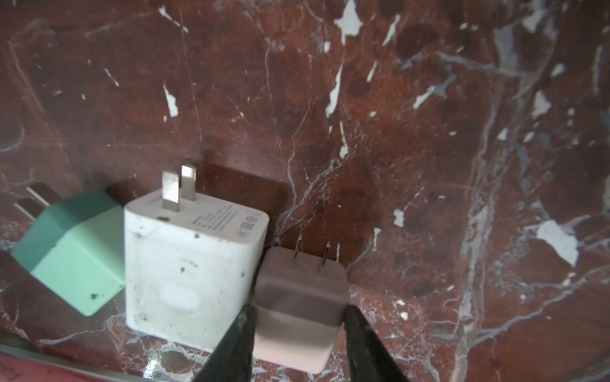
Looking at this photo, which side of the teal plug holds the white adapter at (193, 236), right or left? -> Right.
Which direction would be a mistaken instruction for sliding from the teal plug over to the white adapter in this image, left or right? -> Left.
